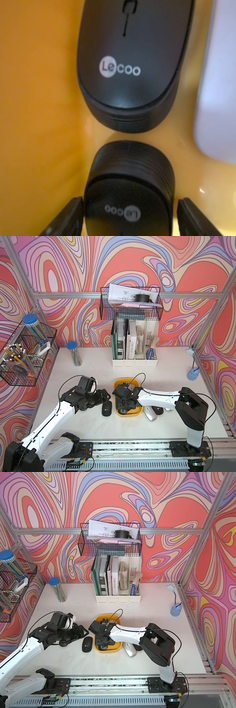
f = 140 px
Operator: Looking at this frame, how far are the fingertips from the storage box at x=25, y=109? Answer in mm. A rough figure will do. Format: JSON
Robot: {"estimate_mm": 83}
